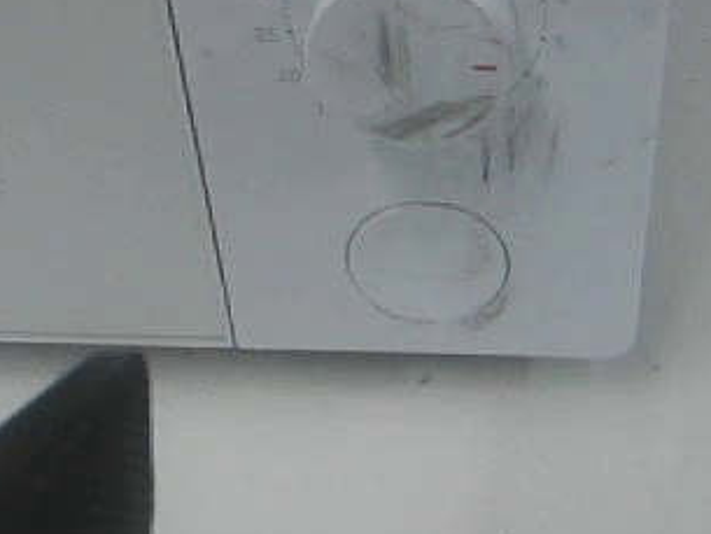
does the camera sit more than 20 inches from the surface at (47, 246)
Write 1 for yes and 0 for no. 0
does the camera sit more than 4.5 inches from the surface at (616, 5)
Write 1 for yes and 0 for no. 1
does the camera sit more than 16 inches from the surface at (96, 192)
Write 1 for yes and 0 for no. 0
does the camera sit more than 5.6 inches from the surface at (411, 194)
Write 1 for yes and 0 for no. 1
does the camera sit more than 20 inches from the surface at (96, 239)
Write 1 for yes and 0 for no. 0
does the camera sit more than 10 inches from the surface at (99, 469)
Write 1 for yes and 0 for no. 0
